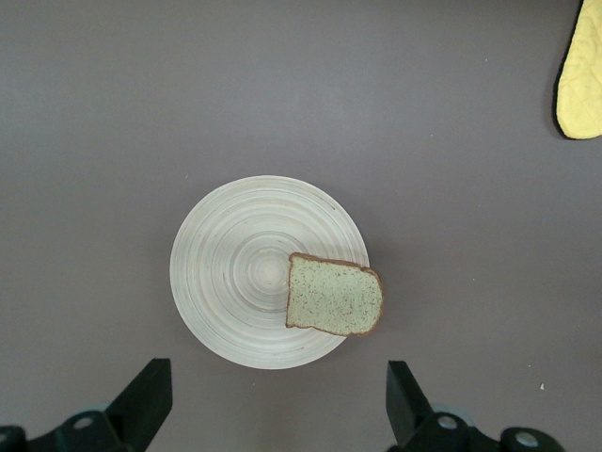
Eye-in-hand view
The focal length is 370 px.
What is the distance between the camera and the surface at (375, 343) (metres)?
0.598 m.
what is distance of the surface at (358, 316) to the camera
In metres, please.
0.525 m.
What's the depth of the surface at (277, 391) in this frame (metres)?
0.617 m.
What depth would a depth sensor at the camera report for the surface at (362, 132) (metres)?
0.540 m.
